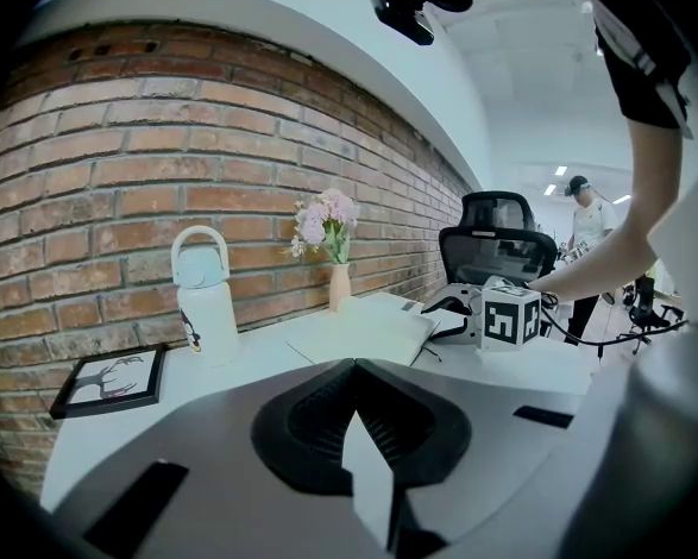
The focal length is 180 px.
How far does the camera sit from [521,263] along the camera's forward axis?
0.505 meters

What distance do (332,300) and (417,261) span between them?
22.17 inches

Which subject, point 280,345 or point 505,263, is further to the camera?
point 505,263

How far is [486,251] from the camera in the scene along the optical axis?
0.607 m

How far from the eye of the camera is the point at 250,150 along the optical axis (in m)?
0.291

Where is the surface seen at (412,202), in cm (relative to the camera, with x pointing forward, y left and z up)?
(72.1, -27.6, 33.7)

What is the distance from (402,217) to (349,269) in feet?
1.130

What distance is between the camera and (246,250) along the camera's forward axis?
0.337 meters

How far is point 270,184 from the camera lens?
13.32 inches

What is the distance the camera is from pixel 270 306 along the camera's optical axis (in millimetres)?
394

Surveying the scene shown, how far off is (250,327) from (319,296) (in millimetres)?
190

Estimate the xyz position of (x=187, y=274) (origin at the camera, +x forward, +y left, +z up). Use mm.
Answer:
(204, 227, 5)

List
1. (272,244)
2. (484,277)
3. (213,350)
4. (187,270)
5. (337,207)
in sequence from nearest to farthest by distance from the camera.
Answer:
(187,270) → (213,350) → (337,207) → (272,244) → (484,277)

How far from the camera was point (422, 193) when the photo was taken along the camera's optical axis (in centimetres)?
77.5

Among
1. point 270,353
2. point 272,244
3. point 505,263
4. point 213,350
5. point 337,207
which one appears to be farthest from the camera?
point 505,263

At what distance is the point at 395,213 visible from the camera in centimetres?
65.2

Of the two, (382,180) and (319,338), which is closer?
(319,338)

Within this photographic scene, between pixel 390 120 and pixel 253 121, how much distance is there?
1.713 feet

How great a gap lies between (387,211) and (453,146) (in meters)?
0.565

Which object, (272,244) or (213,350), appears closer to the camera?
(213,350)

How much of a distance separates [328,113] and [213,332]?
56.9 cm

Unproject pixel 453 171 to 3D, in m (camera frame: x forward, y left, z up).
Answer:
(1.008, -0.721, 0.741)

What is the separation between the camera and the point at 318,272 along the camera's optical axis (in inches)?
18.41
